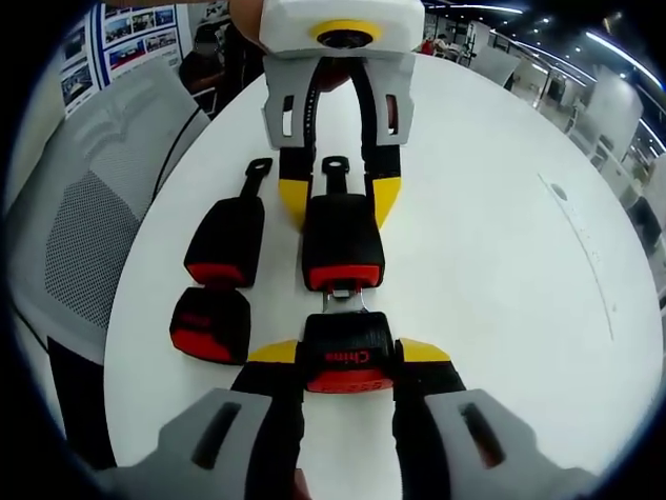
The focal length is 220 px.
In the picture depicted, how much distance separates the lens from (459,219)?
0.192 m

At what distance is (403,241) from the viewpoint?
6.99 inches

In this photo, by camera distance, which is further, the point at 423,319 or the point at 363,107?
the point at 423,319

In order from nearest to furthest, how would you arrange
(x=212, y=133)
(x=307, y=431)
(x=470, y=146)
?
(x=307, y=431) < (x=470, y=146) < (x=212, y=133)

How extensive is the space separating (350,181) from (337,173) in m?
0.023

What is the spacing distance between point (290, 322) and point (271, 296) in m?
0.024

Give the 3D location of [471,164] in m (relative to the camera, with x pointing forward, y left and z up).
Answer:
(0.233, -0.180, 0.111)

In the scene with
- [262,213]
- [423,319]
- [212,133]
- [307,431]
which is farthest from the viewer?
[212,133]

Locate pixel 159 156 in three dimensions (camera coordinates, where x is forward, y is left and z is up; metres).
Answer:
(0.239, 0.265, 0.141)

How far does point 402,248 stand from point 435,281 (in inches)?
1.47

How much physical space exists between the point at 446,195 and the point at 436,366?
7.38 inches

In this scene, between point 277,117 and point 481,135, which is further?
point 481,135

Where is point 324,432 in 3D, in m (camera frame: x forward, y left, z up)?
(0.100, 0.006, -0.108)

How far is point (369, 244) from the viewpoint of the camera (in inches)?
5.29

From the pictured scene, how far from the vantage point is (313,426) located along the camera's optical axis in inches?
4.00

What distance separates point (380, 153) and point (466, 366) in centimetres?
15.6

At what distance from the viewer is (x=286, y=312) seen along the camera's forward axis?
14.4cm

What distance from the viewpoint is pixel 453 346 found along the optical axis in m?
0.127

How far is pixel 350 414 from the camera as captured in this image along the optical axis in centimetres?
10.6

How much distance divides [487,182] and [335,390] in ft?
0.898

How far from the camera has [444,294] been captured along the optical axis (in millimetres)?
150

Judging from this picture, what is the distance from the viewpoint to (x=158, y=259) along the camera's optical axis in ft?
0.547

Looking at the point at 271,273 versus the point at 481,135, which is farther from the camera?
the point at 481,135
